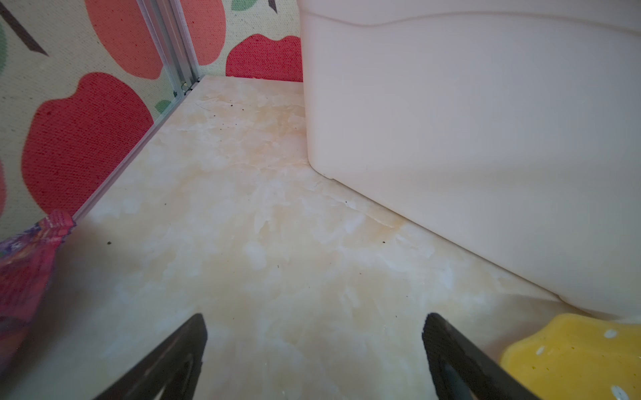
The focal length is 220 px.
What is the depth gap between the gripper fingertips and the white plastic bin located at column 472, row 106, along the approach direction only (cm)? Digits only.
6.7
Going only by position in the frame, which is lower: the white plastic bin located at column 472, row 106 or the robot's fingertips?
the robot's fingertips
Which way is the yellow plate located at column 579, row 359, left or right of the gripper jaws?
right
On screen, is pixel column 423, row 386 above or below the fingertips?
below
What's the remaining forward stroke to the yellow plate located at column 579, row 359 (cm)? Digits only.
1.7
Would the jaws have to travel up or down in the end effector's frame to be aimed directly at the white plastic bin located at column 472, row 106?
up
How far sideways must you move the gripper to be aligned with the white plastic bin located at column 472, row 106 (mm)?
right: 85
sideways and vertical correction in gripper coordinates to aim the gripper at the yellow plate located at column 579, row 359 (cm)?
right: 15.9, down: 5.5
